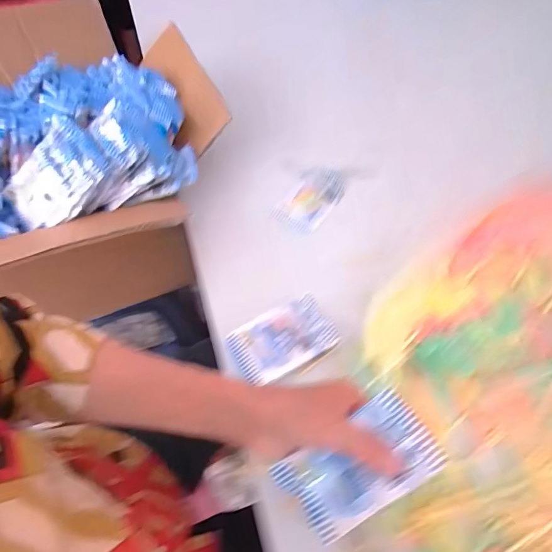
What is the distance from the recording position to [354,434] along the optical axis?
294mm

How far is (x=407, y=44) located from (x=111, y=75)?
927mm

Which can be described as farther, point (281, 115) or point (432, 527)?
point (281, 115)

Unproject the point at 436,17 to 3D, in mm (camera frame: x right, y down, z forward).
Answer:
(447, -721, 1098)

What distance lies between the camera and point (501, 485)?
1.260 ft

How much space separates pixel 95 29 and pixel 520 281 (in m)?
0.76

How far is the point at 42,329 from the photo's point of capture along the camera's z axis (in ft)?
1.06

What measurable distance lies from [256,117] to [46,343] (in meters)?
1.24

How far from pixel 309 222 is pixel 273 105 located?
89.4 cm

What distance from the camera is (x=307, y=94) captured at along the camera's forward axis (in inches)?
52.24

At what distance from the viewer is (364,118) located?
4.633ft

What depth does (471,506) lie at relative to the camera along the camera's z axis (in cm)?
37.5

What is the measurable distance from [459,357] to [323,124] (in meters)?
1.14

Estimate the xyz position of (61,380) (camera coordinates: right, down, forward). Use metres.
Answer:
(-0.169, 0.082, 0.310)

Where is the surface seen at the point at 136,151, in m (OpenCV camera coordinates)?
(-0.172, -0.152, 0.484)

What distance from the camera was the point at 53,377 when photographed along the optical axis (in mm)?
310

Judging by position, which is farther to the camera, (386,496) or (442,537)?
(442,537)

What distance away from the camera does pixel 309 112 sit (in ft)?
4.30

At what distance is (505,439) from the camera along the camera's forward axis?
1.310 feet

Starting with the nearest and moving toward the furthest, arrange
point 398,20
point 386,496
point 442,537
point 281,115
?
point 386,496 → point 442,537 → point 398,20 → point 281,115

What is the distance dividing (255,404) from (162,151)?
0.37m

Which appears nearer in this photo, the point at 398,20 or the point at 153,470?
the point at 153,470

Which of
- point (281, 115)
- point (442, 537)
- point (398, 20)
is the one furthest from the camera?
point (281, 115)
